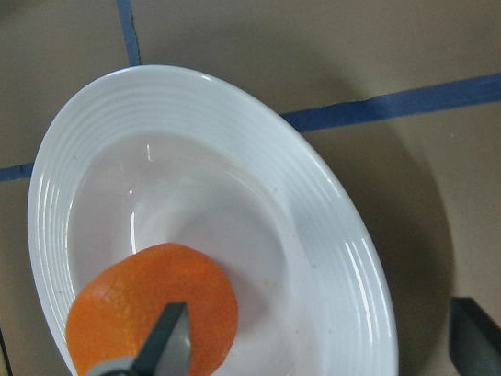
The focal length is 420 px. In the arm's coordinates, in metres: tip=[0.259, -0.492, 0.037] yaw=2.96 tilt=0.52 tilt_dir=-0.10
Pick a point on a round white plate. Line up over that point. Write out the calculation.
Round white plate: pixel (159, 154)
Going straight down, the gripper lands at: (334, 294)
Gap right in the image ~ -0.099 m
Gap up in the image ~ 0.051 m
Image right, in the arm's axes = (cos(yaw), sin(yaw)) = (cos(2.96), sin(2.96)) = (-0.984, 0.181)
Image up, in the arm's axes = (-sin(yaw), cos(yaw)) = (-0.181, -0.984)
Move = gap right * image right + gap up * image up = -0.099 * (-0.984, 0.181) + 0.051 * (-0.181, -0.984) = (0.088, -0.068) m
Target = tip + move = (0.259, -0.492) + (0.088, -0.068) = (0.347, -0.560) m
Distance to move = sqrt(0.088**2 + (-0.068)**2) = 0.111 m
Lined up already (within 0.02 m)? 0.111 >= 0.02, so no
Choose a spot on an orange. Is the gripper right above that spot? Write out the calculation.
Orange: pixel (114, 312)
Going straight down, the gripper lands at: (334, 294)
Gap right in the image ~ -0.082 m
Gap up in the image ~ -0.008 m
Image right, in the arm's axes = (cos(yaw), sin(yaw)) = (cos(2.96), sin(2.96)) = (-0.984, 0.181)
Image up, in the arm's axes = (-sin(yaw), cos(yaw)) = (-0.181, -0.984)
Move = gap right * image right + gap up * image up = -0.082 * (-0.984, 0.181) + (-0.008) * (-0.181, -0.984) = (0.082, -0.007) m
Target = tip + move = (0.259, -0.492) + (0.082, -0.007) = (0.341, -0.499) m
Distance to move = sqrt(0.082**2 + (-0.007)**2) = 0.082 m
Lined up (within 0.02 m)? 0.082 >= 0.02, so no
